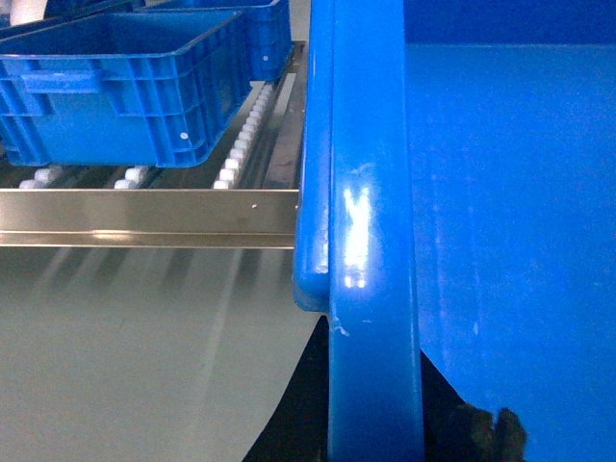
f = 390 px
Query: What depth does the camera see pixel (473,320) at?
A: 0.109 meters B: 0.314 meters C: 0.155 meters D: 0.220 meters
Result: D
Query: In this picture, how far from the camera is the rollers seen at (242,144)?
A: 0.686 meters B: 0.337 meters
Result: A
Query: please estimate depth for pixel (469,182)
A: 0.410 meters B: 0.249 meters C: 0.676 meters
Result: B
